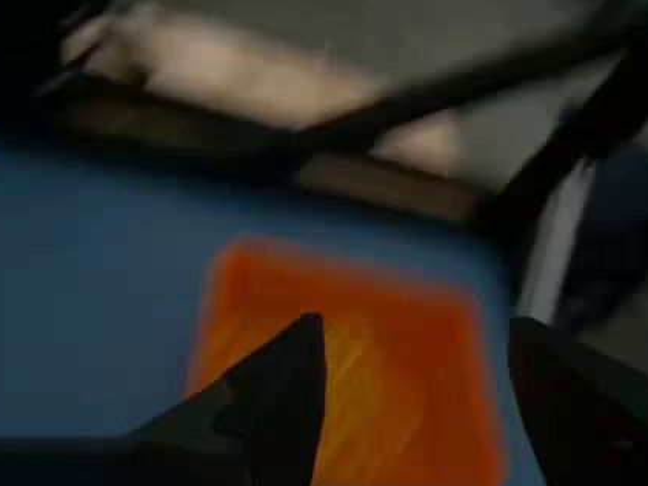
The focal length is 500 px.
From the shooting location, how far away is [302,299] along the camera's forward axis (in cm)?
27.4

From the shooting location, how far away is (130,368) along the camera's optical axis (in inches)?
10.38

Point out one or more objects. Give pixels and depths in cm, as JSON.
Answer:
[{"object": "basket", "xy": [345, 377], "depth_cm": 27.9}]

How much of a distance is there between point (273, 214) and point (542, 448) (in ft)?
0.956

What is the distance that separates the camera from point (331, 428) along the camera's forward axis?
10.18 inches

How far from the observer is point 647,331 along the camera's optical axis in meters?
1.796

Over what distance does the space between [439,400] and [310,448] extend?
0.670 feet

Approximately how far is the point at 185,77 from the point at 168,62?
2.0 centimetres

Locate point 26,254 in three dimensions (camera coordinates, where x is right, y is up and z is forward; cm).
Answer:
(-15.6, -0.6, 28.1)

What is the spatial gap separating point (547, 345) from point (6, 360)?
249 mm

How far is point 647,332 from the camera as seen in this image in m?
1.789

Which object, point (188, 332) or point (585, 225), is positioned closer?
point (188, 332)

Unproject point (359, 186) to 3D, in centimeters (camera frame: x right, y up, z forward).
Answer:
(2.9, 4.5, 39.8)

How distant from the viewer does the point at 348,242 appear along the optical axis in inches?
14.71

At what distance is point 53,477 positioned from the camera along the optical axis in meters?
0.038

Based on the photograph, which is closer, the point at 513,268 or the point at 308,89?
the point at 513,268

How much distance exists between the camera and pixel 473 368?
0.884 ft

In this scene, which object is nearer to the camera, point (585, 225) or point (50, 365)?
point (50, 365)
